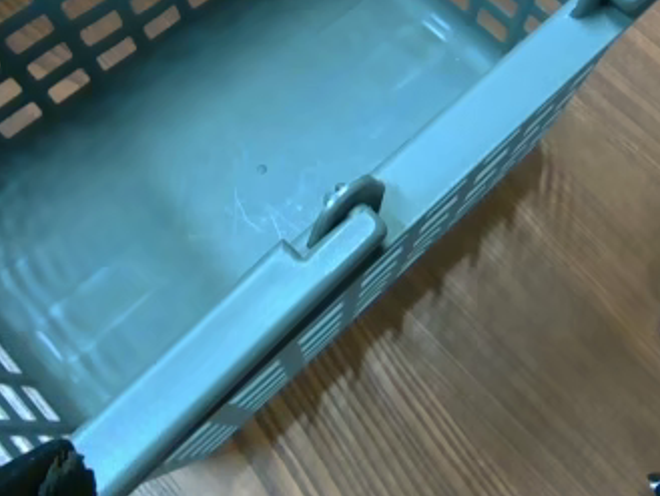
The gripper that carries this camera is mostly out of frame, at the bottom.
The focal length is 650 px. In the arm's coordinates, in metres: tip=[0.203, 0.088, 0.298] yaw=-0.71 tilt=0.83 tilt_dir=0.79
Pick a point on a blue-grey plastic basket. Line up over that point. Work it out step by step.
Blue-grey plastic basket: at (157, 99)
Going straight down, the gripper lands at: (374, 493)
Error right in the picture: about -0.150 m
Error up in the picture: about 0.243 m
Picture right, in the arm's axes = (cos(yaw), sin(yaw)) = (cos(-0.71), sin(-0.71)) = (0.758, -0.652)
Picture up, in the arm's axes = (-sin(yaw), cos(yaw)) = (0.652, 0.758)
Move = error right * picture right + error up * picture up = -0.150 * (0.758, -0.652) + 0.243 * (0.652, 0.758) = (0.045, 0.282) m
New position = tip + move = (0.203, 0.088) + (0.045, 0.282) = (0.248, 0.370) m
Distance to move = sqrt(0.045^2 + 0.282^2) = 0.286 m
Lined up before the move (within 0.02 m)? 0.286 >= 0.02, so no
